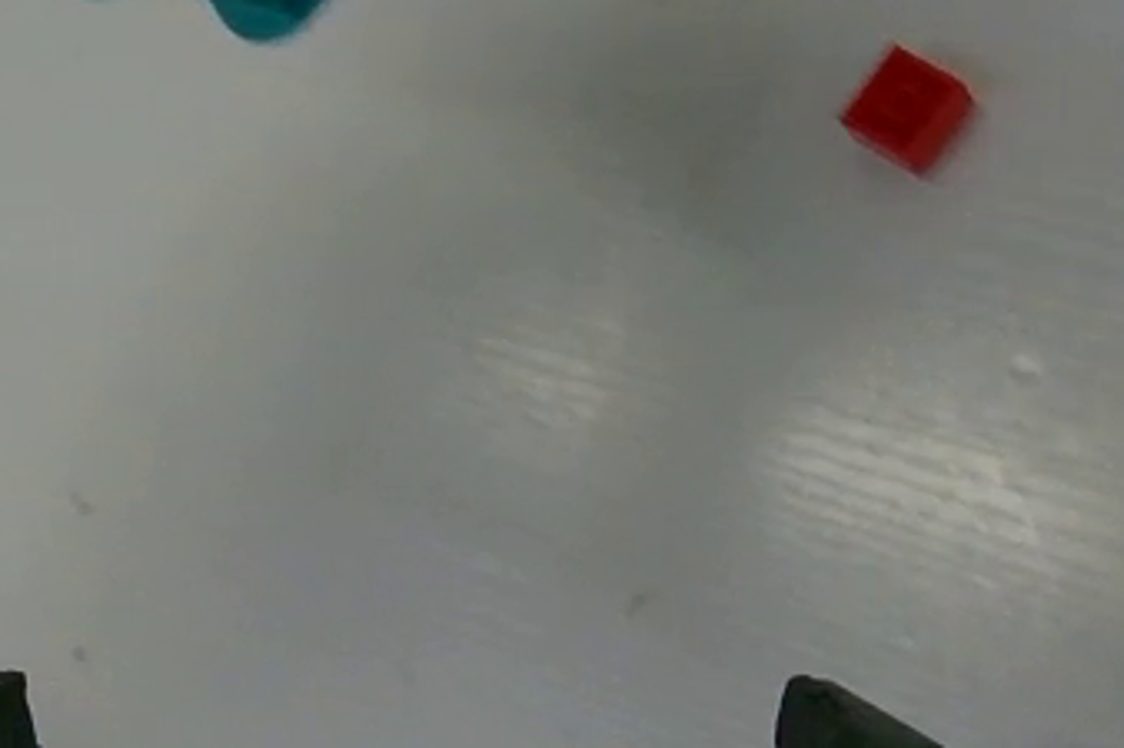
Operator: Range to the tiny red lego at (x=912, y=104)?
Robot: Its depth is about 22.9 centimetres.
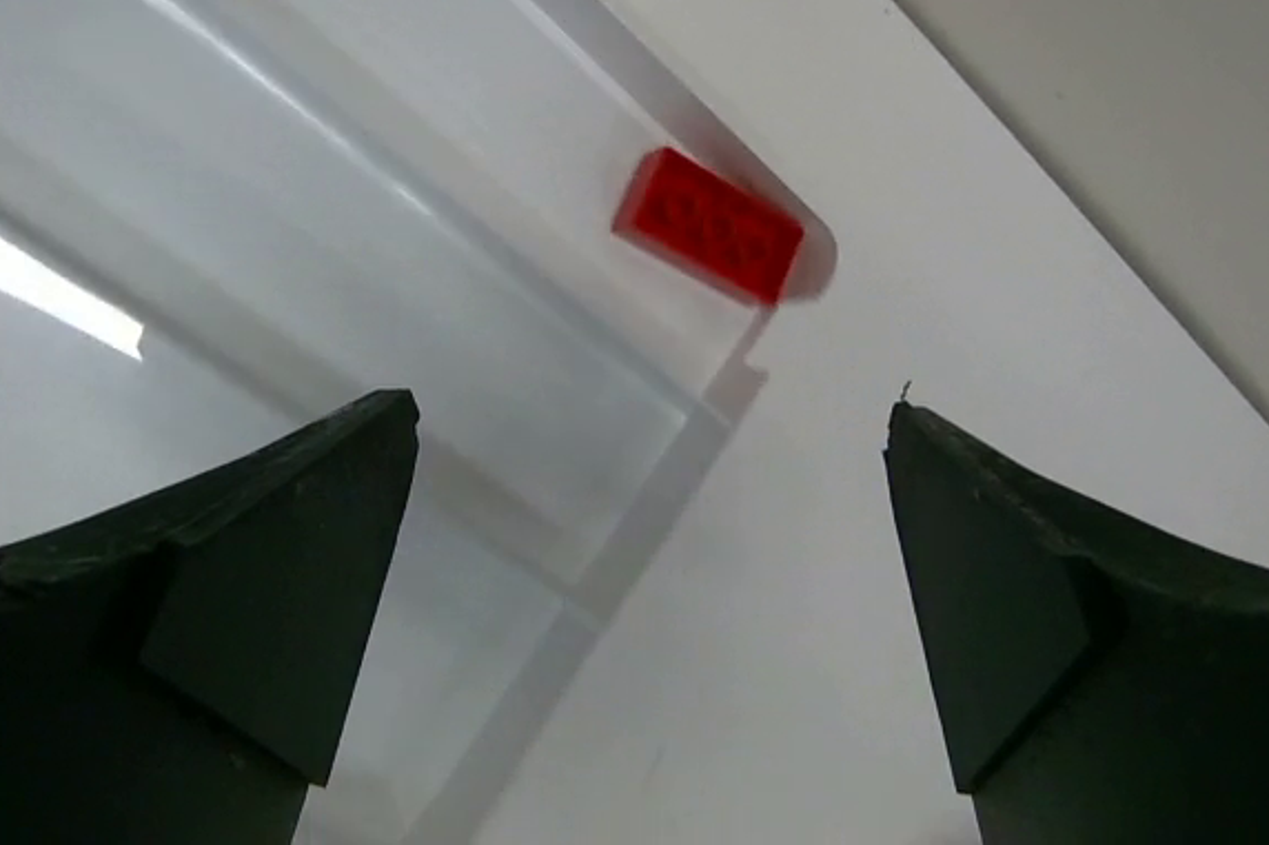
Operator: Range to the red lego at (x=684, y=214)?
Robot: Its depth is about 30.5 centimetres.
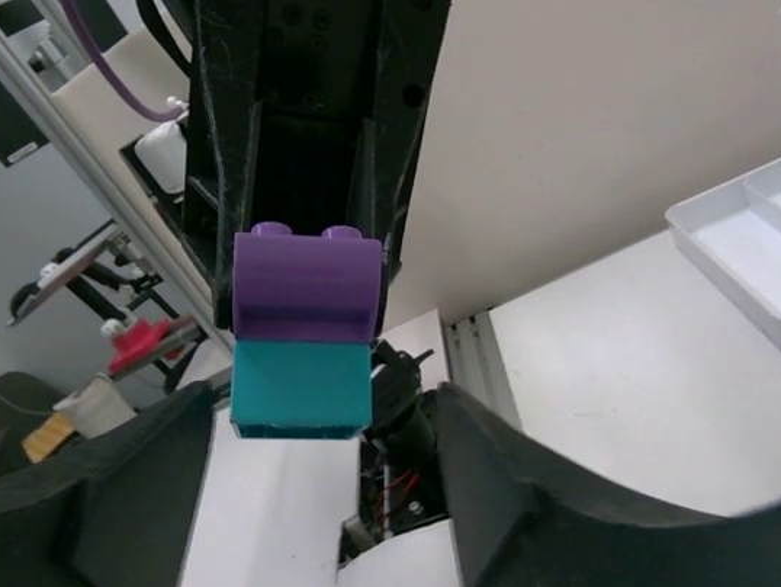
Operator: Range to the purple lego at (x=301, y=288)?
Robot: Its depth is about 12.0 centimetres.
